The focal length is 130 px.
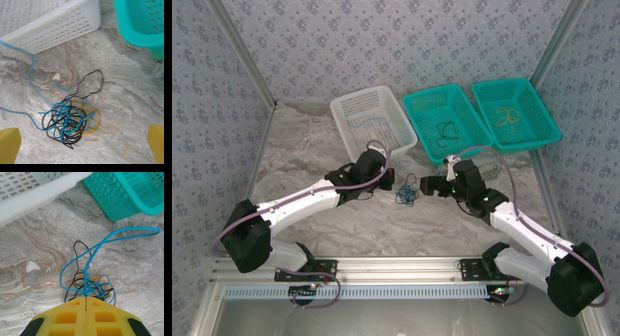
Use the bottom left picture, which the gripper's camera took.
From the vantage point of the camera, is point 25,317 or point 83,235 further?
point 83,235

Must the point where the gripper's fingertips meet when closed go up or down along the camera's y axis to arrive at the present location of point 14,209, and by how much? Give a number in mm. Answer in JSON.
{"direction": "up", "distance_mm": 77}

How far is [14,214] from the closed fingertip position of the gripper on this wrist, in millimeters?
104

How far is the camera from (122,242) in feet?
0.973

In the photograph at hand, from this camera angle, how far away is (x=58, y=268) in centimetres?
23.3

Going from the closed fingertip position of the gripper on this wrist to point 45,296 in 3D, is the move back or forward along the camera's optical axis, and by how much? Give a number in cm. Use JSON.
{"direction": "forward", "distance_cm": 12.2}

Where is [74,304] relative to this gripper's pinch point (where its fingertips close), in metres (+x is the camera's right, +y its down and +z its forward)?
(-0.007, -0.005, -0.013)

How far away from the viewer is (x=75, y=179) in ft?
0.531

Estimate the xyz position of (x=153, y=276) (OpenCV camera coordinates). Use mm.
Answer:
(164, 53, 303)

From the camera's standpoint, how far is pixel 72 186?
0.527 ft

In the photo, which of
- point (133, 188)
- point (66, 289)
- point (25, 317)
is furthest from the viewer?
point (133, 188)

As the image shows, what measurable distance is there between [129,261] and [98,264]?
77 millimetres

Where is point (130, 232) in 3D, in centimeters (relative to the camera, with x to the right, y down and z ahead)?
(11.2, -5.0, 31.2)

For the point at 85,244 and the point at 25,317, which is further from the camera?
the point at 85,244

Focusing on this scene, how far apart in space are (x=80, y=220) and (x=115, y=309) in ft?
0.738

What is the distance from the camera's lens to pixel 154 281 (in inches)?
11.85

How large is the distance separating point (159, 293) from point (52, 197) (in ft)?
0.975

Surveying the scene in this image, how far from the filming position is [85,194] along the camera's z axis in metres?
0.294

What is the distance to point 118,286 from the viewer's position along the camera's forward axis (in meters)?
0.265

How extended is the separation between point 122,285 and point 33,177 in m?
0.271

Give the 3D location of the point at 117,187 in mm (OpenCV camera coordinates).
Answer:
(58, -107, 214)

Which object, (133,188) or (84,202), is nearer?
(84,202)

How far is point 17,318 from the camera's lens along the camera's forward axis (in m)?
0.194

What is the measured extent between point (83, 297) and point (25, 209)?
103 millimetres

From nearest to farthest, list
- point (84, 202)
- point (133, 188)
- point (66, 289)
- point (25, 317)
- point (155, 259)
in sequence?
point (25, 317) → point (66, 289) → point (84, 202) → point (155, 259) → point (133, 188)

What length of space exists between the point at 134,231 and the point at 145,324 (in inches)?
8.02

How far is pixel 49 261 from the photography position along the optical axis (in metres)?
0.231
